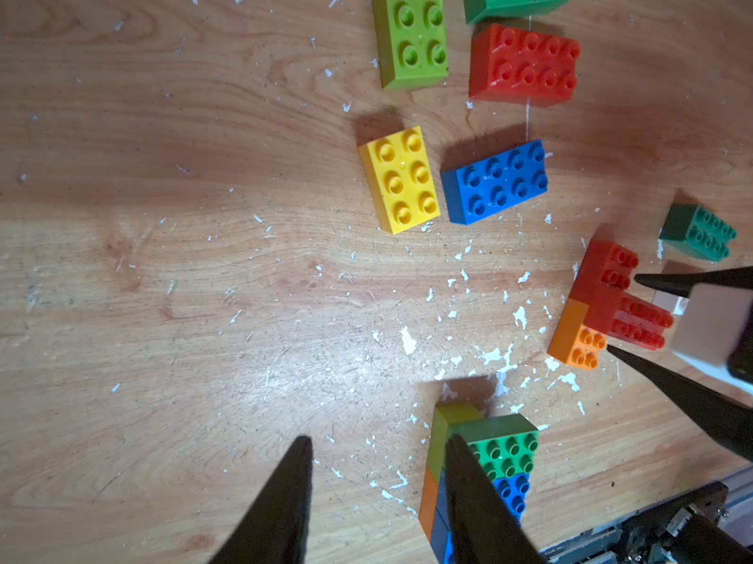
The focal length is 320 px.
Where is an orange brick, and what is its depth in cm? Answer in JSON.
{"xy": [576, 345], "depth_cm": 24.7}
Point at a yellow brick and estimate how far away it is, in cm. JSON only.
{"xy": [394, 157], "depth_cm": 16.6}
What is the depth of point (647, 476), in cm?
36.4
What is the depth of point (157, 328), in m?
0.17
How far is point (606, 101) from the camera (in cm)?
23.3
